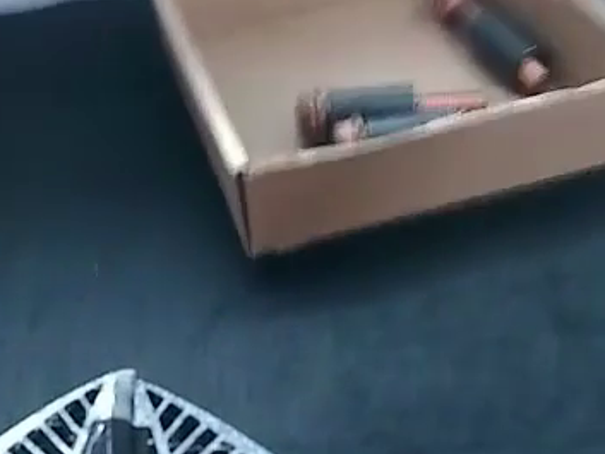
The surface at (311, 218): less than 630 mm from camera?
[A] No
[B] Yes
[B]
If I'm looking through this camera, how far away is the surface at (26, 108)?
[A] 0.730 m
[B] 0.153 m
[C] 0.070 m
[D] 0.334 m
[D]
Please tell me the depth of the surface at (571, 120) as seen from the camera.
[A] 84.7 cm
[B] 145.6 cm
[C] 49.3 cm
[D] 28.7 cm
[D]
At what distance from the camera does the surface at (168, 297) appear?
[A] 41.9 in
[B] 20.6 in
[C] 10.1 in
[C]
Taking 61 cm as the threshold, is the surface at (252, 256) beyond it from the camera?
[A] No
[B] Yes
[A]
